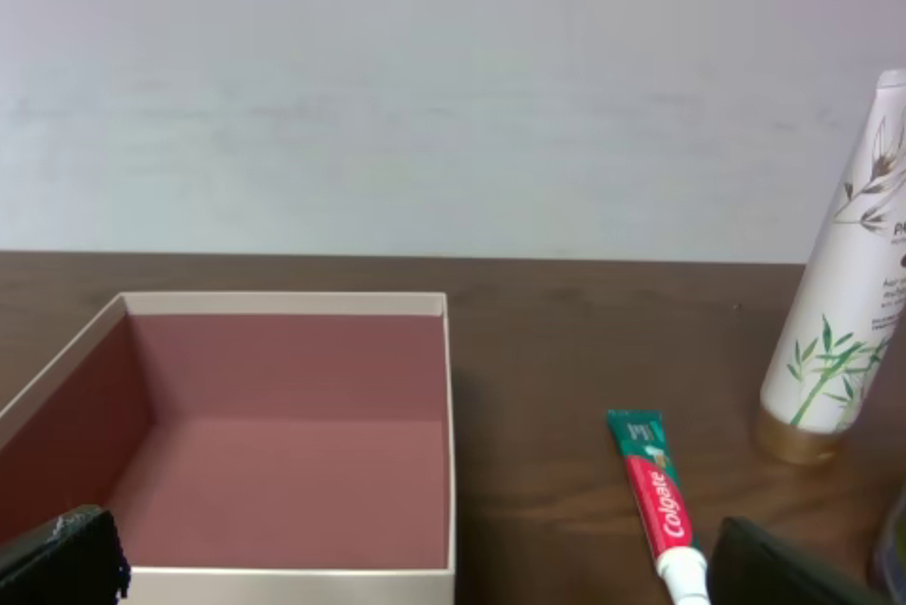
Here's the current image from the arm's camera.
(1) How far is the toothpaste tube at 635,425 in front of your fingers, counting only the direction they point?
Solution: approx. 245 millimetres
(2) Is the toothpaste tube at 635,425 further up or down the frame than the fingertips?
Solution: up
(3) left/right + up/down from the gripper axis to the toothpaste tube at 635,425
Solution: right by 137 millimetres / down by 130 millimetres
